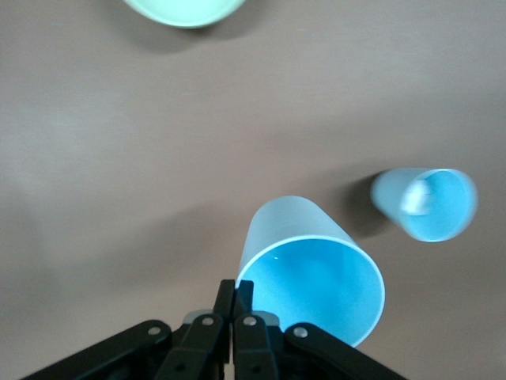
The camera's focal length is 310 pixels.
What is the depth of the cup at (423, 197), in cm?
31.4
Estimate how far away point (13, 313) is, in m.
0.363
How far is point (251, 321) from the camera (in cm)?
11.9
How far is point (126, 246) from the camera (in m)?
0.361
